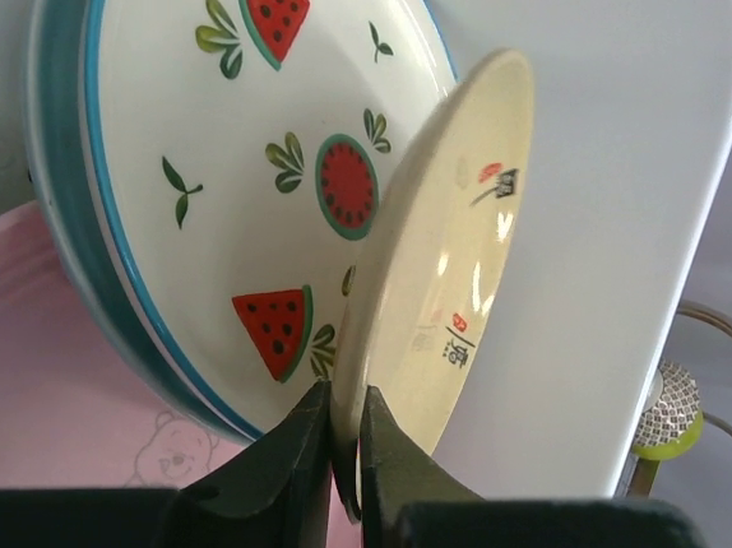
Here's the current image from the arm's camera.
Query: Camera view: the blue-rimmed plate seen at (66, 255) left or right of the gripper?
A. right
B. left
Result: B. left
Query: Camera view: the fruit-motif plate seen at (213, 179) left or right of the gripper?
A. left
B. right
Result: A. left
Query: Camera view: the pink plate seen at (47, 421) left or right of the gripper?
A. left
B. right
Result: A. left
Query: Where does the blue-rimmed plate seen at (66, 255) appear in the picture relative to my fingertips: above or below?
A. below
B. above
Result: B. above
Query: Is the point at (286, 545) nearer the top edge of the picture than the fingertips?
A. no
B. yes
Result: A. no
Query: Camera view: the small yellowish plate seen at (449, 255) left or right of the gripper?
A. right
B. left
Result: A. right
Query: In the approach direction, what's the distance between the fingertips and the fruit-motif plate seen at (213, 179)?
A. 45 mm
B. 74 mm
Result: A. 45 mm
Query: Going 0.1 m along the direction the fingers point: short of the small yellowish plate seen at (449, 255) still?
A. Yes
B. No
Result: B. No
